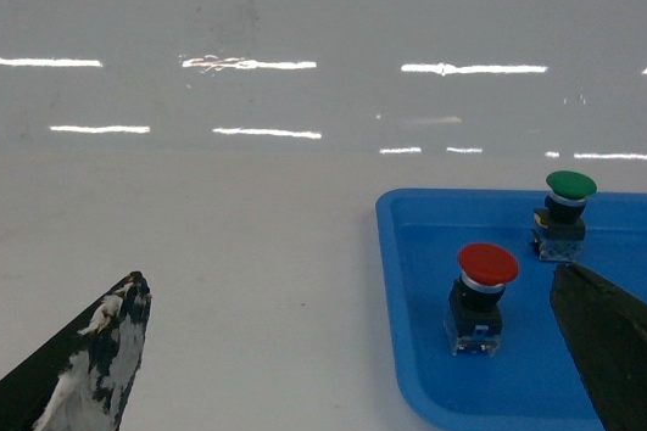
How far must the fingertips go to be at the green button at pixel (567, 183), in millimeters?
376 mm away.
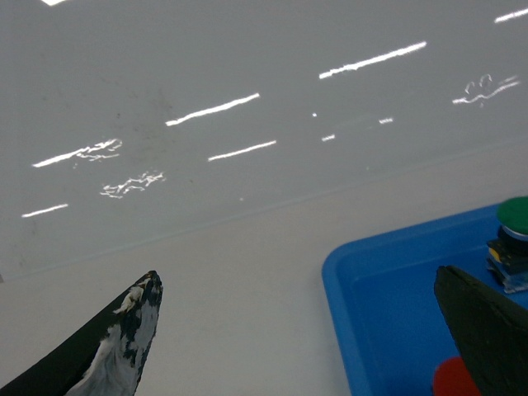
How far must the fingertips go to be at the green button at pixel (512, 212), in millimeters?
220 mm away.
